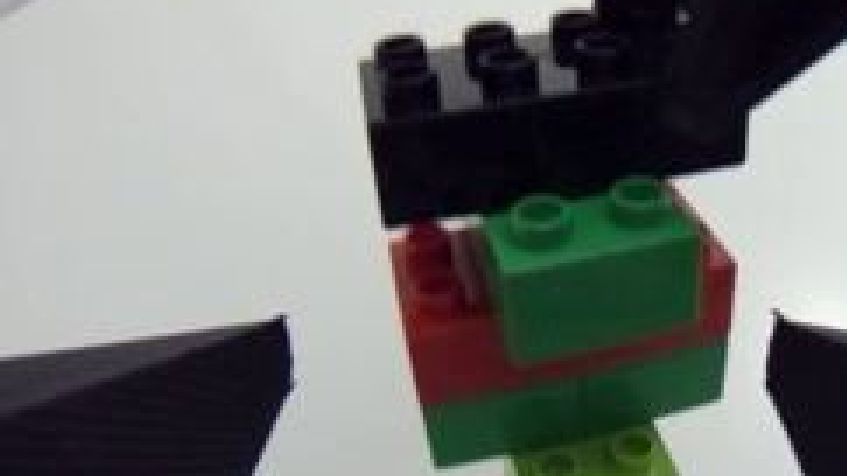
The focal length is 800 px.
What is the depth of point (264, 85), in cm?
43.7
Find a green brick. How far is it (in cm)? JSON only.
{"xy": [596, 257], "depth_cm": 11.6}
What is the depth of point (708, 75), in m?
0.116
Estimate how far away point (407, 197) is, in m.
0.123
